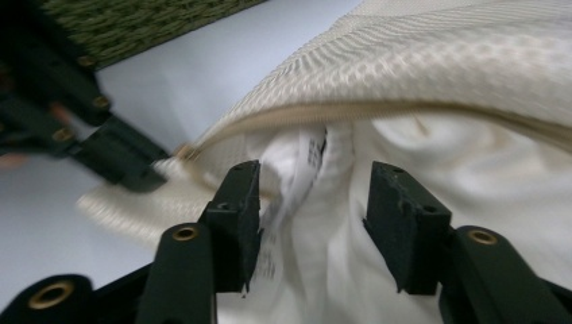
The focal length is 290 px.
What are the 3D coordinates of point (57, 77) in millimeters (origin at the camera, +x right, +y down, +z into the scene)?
(-106, -39, 135)

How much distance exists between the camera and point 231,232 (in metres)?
0.072

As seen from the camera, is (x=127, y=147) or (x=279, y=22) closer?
(x=127, y=147)

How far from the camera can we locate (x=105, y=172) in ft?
0.432

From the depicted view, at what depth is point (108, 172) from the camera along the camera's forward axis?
132mm

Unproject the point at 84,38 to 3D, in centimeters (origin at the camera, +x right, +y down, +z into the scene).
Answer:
(-15.4, -9.5, 22.3)

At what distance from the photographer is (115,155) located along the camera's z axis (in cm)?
13.8

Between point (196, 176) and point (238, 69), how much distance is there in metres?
0.131

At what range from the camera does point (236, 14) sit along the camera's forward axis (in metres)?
0.284

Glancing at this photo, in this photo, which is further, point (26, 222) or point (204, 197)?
point (26, 222)

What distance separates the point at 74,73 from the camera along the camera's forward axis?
0.140m

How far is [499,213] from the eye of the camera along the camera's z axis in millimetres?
160

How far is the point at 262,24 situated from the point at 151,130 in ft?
0.468

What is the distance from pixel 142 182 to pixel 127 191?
1.0 cm

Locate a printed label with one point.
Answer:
[297, 182]

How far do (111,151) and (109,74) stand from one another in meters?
0.145

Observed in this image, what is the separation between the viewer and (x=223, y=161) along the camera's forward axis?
5.74 inches

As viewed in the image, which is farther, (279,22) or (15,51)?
(279,22)
